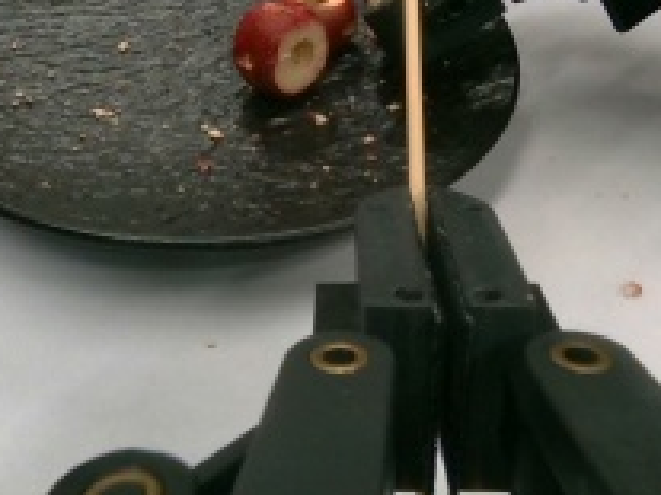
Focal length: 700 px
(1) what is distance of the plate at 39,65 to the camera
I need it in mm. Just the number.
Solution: 229
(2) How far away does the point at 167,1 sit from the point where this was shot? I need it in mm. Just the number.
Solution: 266
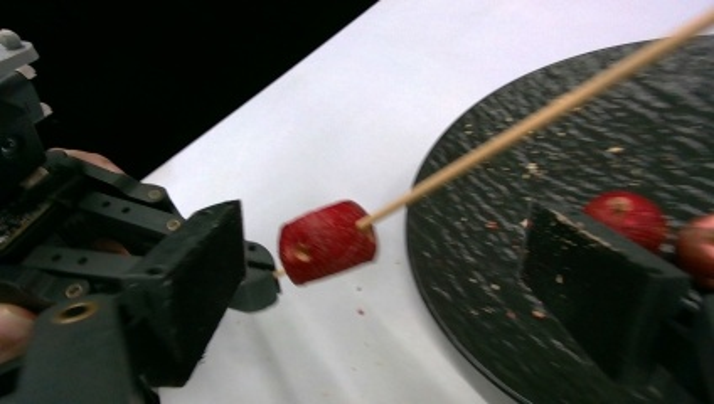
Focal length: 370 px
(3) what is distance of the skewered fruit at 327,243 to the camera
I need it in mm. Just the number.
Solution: 139
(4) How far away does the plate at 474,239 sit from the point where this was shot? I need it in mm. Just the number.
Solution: 181
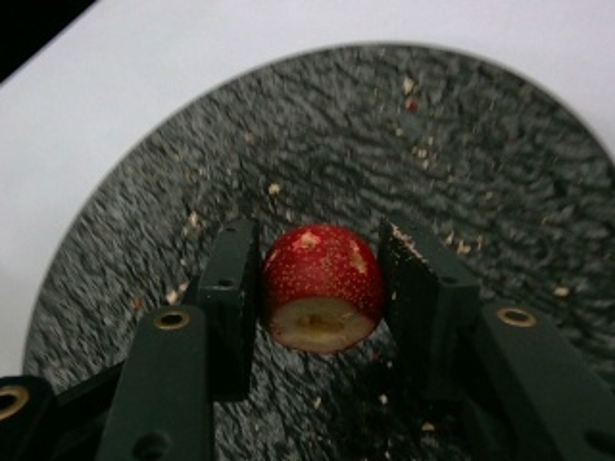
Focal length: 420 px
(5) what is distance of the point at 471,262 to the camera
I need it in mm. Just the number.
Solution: 126
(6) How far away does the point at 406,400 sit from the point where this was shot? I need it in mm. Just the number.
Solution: 113
